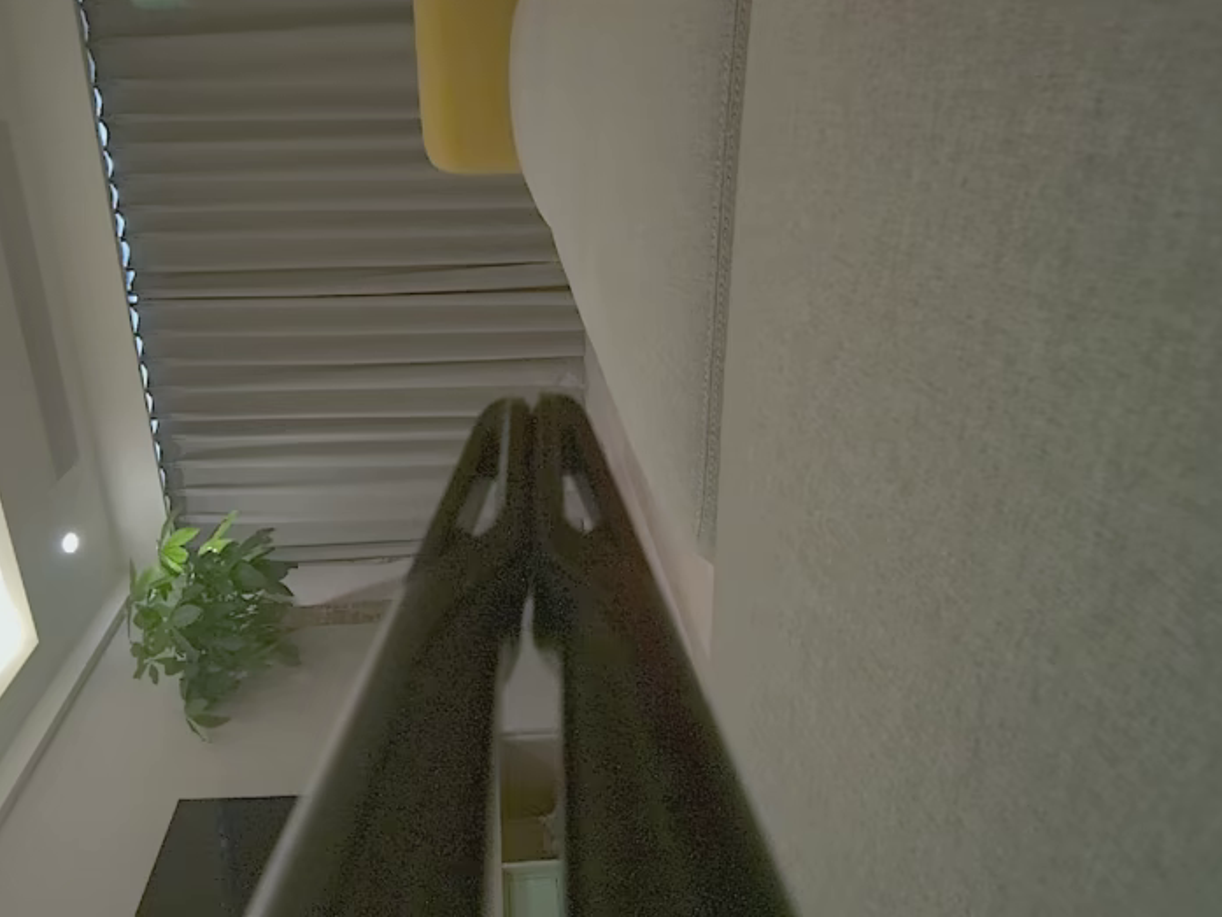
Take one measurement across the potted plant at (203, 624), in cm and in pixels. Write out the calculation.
Physical size ≈ 62.0 cm
Edge pixels: (129, 632), (290, 616)
Apparent size = √((290 - 129)² + (632 - 616)²) = 162 px
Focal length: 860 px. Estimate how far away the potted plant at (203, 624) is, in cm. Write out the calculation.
Depth = focal length · physical size / apparent size = 860 · 62.0 / 162 = 329.1 cm
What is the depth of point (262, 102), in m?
3.574
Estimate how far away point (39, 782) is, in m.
3.061
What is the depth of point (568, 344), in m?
3.990
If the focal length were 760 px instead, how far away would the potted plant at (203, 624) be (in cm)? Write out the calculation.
Depth = focal length · physical size / apparent size = 760 · 62.0 / 162 = 290.9 cm
